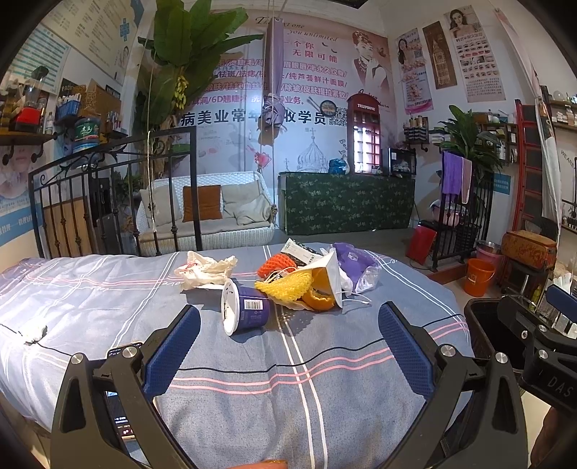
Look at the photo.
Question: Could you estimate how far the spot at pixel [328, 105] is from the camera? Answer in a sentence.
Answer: The depth is 257.4 cm.

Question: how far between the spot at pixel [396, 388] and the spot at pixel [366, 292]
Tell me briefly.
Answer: Around 25.0 cm.

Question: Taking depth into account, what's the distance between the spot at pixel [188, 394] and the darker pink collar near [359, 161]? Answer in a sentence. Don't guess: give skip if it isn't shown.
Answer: skip

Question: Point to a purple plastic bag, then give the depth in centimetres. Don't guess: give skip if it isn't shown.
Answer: [355, 266], 48.5 cm

